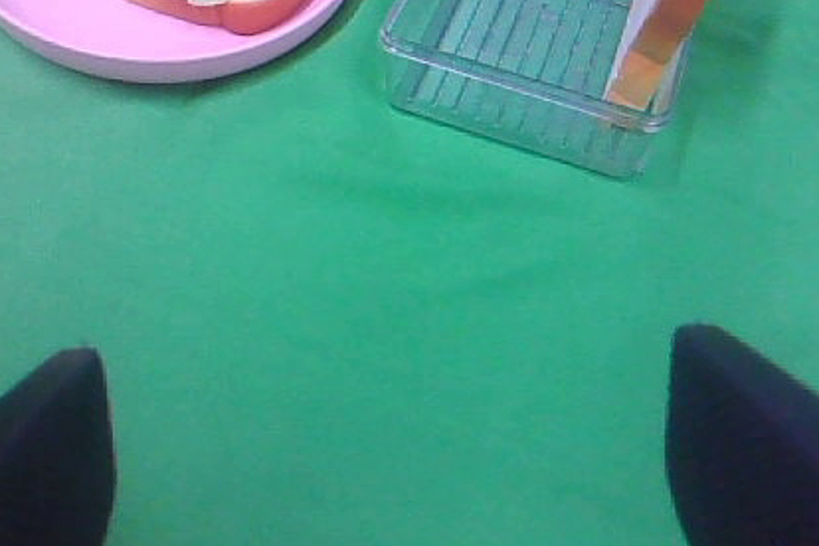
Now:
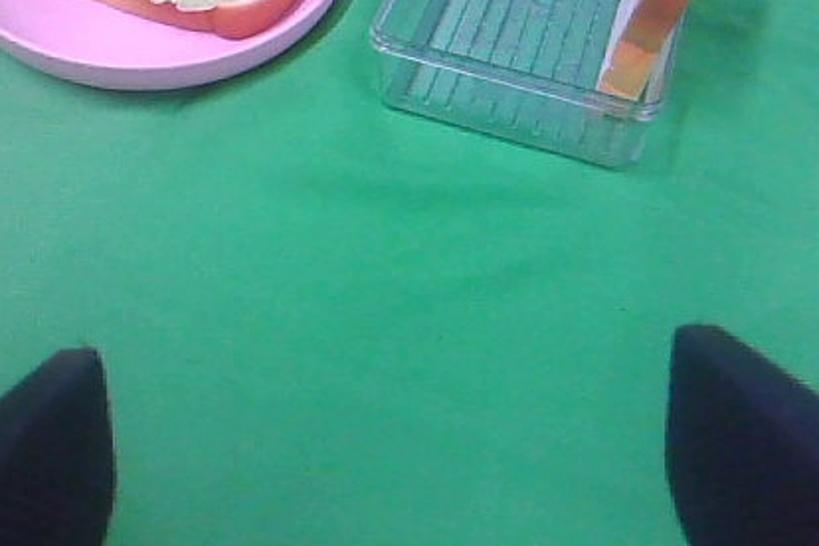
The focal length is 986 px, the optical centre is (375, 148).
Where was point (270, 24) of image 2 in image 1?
[279, 21]
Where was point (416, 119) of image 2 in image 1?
[422, 122]
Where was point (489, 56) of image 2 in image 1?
[497, 61]
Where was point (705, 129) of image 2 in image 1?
[710, 142]
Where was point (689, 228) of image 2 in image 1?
[692, 240]
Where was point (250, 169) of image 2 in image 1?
[255, 165]
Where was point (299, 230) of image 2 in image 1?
[303, 229]
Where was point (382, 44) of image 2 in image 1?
[392, 45]
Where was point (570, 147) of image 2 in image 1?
[576, 155]
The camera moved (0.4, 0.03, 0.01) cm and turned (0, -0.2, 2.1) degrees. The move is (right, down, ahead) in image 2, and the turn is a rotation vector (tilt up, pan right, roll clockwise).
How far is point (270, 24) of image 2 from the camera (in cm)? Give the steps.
In image 1: (279, 21)
Lens distortion: small
With the camera's turn undone = (279, 21) rotated by (0, 0.2, -2.1) degrees = (278, 25)
Parallax in x = 278 - 270 = 8 px, too small to triangulate
Estimated depth ≈ 49.3 cm
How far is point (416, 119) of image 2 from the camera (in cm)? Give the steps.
In image 1: (422, 122)
Lens distortion: small
With the camera's turn undone = (422, 122) rotated by (0, 0.2, -2.1) degrees = (424, 120)
Parallax in x = 424 - 416 = 8 px, too small to triangulate
Estimated depth ≈ 46.6 cm
